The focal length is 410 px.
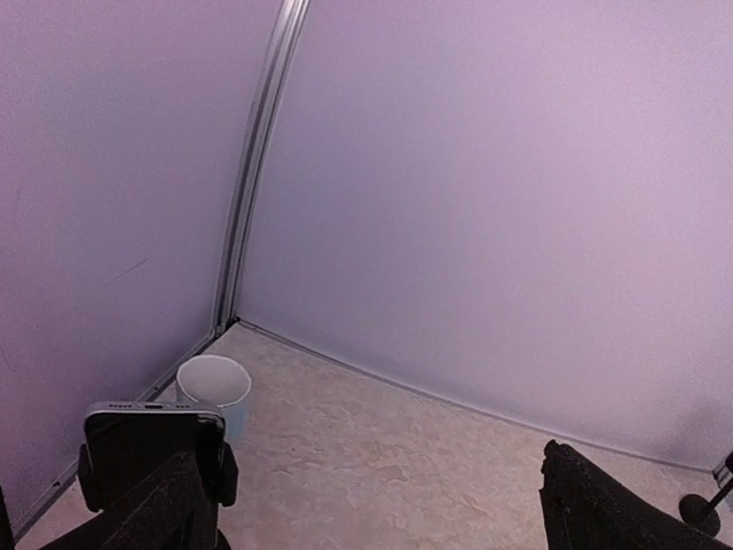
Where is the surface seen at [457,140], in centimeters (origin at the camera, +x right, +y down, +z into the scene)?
(13.0, -19.6, 55.7)

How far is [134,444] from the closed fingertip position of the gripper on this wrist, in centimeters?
12.8

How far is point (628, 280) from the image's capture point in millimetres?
566

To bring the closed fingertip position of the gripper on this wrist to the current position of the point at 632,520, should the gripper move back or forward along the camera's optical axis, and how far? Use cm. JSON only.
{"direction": "back", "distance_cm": 4.0}

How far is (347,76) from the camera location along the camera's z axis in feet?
1.821

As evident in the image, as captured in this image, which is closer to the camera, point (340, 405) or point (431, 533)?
point (431, 533)

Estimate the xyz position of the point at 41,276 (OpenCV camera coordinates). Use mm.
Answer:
(-294, 1, 283)

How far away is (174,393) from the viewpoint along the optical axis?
50.3cm

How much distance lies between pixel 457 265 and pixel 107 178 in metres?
0.493

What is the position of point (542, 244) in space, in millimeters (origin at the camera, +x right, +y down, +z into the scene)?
(267, -47, 580)

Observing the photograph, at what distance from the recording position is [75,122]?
266mm

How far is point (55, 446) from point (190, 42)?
479 millimetres

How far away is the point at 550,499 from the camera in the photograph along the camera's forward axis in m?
0.086

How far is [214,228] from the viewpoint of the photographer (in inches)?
23.67

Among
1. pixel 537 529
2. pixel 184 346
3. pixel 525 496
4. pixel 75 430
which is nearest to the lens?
pixel 75 430

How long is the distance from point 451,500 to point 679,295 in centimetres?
50.5

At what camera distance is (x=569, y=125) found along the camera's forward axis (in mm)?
514

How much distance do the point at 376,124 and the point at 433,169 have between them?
0.108 metres

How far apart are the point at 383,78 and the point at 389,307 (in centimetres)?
36.1

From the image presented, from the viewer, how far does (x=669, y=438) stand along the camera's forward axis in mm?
635

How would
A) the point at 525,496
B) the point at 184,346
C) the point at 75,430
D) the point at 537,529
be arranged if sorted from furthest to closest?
the point at 184,346
the point at 525,496
the point at 537,529
the point at 75,430

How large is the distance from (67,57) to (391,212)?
0.480 meters

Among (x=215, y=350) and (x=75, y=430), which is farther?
(x=215, y=350)

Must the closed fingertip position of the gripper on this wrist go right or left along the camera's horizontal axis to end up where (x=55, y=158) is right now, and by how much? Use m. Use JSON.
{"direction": "left", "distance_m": 0.264}

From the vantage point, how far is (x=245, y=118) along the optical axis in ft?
1.849

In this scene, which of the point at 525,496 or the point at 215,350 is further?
the point at 215,350

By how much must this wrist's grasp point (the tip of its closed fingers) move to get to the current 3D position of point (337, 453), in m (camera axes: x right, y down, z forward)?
(-0.042, 0.184, 0.406)
